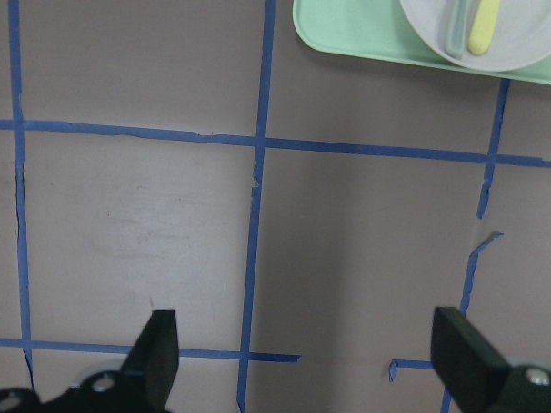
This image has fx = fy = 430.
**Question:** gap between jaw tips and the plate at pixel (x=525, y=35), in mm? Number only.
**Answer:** 400

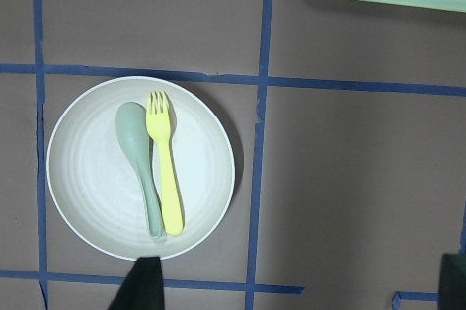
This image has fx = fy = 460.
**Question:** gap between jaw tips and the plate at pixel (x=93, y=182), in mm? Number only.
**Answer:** 407

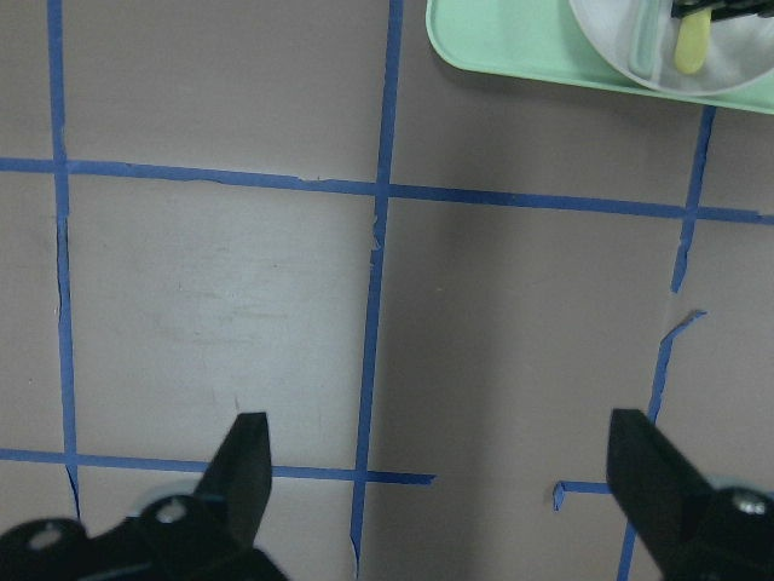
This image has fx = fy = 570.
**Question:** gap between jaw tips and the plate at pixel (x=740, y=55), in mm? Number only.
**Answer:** 398

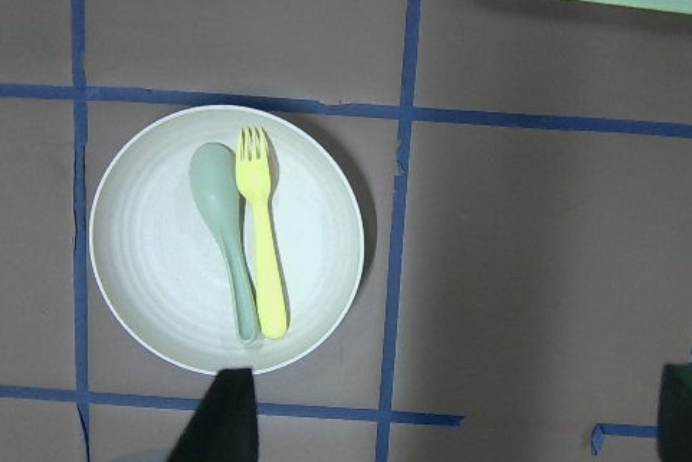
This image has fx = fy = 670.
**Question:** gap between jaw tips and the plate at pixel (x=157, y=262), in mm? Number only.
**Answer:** 404

